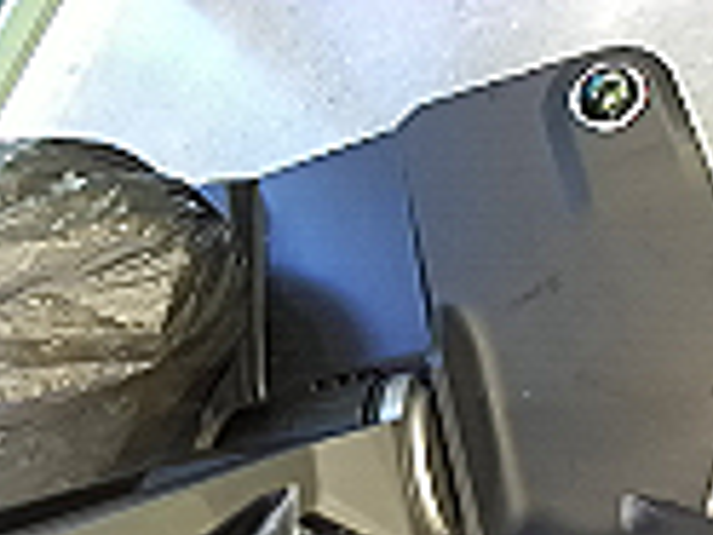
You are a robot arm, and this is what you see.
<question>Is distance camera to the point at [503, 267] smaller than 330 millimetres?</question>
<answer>No</answer>
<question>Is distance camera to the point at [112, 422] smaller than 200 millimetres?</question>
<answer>No</answer>
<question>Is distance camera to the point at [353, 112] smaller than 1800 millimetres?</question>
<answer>Yes</answer>
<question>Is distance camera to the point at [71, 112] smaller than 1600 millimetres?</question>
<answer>Yes</answer>
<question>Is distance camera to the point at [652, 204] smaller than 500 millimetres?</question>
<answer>Yes</answer>
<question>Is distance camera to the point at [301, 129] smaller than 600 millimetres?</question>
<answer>No</answer>
